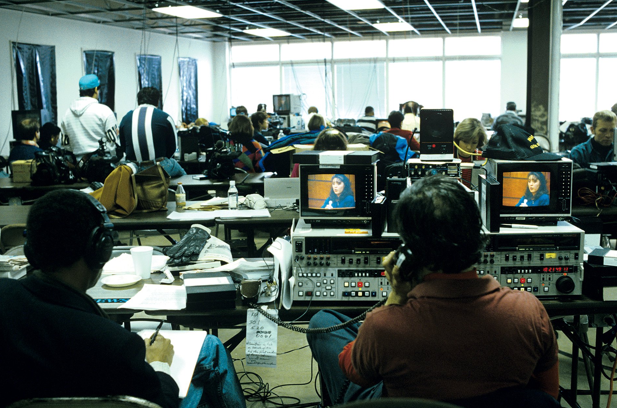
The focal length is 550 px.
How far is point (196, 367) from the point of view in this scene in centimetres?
179

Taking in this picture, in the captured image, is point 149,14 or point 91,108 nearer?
point 91,108

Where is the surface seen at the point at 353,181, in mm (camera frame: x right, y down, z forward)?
(205, -99, 2507)

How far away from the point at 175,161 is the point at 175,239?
1323 millimetres

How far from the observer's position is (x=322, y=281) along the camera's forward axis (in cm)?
219

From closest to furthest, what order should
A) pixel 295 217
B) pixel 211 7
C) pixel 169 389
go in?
1. pixel 169 389
2. pixel 295 217
3. pixel 211 7

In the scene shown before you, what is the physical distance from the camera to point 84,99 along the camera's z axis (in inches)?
205

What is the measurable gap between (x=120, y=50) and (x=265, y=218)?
362 inches

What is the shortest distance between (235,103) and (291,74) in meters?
1.86

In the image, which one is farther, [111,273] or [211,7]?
[211,7]

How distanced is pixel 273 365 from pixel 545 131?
16.3ft

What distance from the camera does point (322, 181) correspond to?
253 centimetres

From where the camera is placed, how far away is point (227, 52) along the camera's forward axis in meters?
15.7

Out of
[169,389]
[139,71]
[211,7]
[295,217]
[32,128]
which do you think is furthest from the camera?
[139,71]

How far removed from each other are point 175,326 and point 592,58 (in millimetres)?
14255

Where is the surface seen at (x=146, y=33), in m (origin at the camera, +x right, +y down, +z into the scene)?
(-3.59, -3.78, 12.25)

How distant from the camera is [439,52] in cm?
1423

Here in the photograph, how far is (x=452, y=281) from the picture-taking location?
129cm

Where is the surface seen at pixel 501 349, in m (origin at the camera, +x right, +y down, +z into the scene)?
(0.43, 0.32, 1.23)

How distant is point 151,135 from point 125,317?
9.18 feet

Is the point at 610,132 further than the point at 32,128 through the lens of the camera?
No

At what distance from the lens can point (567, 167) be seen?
2433 millimetres

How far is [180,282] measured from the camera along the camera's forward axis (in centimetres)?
235
